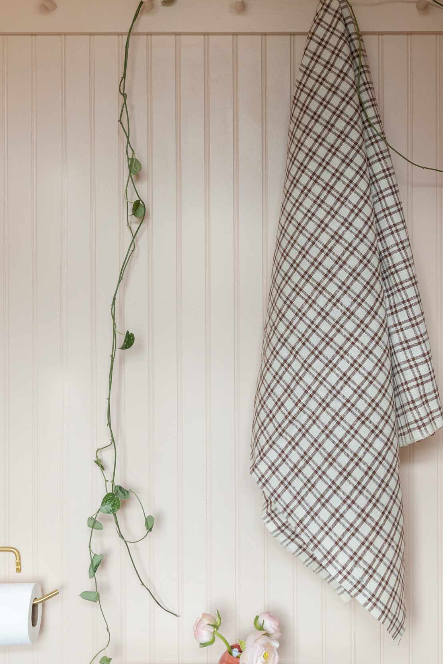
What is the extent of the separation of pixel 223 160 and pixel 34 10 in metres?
0.38

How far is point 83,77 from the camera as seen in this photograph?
3.79 ft

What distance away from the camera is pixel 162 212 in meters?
1.15

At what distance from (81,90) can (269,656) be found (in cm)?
92

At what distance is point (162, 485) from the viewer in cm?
116

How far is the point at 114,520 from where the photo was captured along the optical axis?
3.83 feet

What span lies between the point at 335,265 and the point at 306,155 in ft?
0.56

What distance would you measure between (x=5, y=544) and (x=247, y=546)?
395 mm

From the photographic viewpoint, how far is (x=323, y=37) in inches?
41.1

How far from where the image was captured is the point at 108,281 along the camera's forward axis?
45.8 inches

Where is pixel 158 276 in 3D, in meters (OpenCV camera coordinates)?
(-0.10, -0.09, 1.16)

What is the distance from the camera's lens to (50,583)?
1180mm

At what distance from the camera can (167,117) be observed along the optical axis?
45.2 inches

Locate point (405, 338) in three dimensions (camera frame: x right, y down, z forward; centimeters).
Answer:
(28, 1, 106)

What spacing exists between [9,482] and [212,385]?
14.5 inches

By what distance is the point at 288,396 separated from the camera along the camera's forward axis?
1.05 m

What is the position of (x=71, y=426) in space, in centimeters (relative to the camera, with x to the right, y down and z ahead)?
(-24, 15, 117)

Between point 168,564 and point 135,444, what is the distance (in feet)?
0.66
